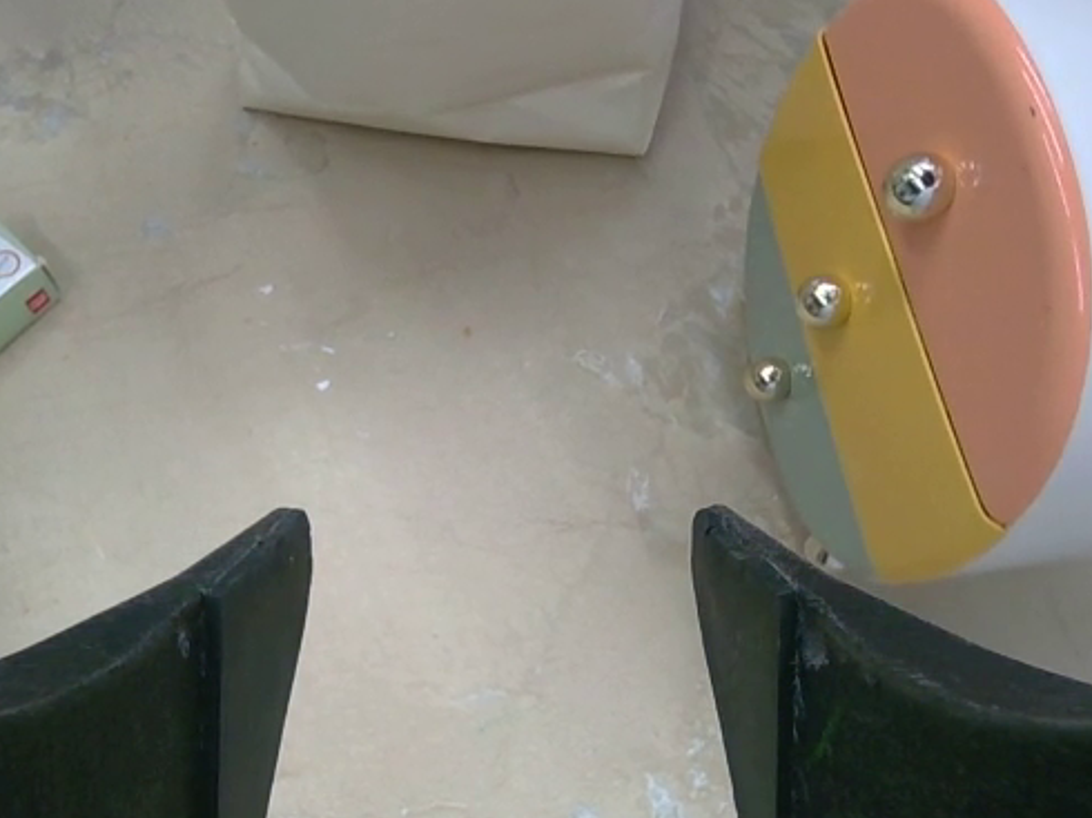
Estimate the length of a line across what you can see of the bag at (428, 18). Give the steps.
Real span ≈ 25.3 cm
Endpoints: (235, 18), (678, 18)
Span in the image = 678 - 235 = 443 px
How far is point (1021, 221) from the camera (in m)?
0.258
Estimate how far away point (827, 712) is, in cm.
8.8
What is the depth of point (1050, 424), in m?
0.258
